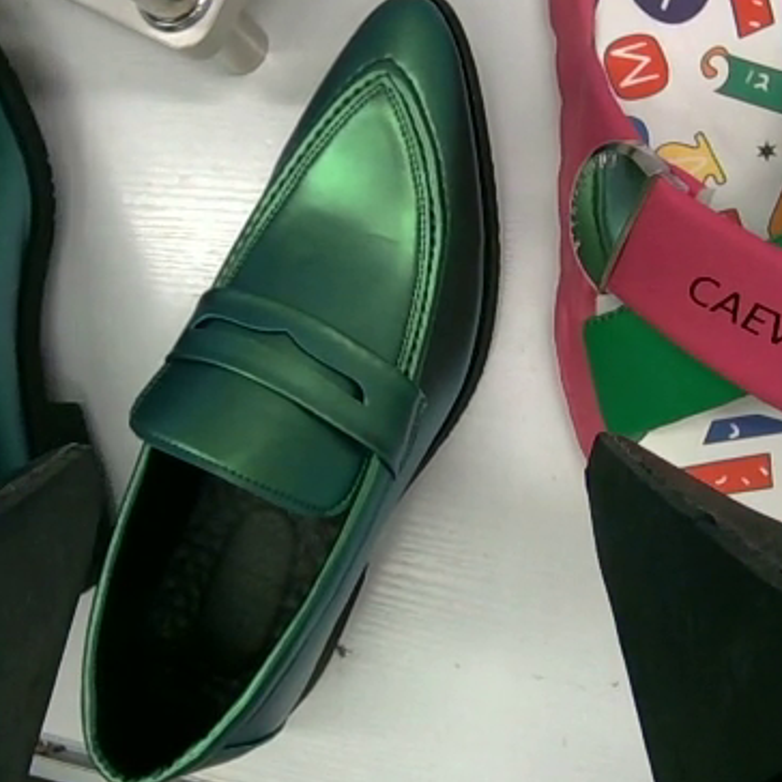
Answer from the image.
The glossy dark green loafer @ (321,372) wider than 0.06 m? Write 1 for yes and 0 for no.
1
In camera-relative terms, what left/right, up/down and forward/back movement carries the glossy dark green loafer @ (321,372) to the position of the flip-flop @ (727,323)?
Right by 0.122 m, up by 0.015 m, back by 0.038 m.
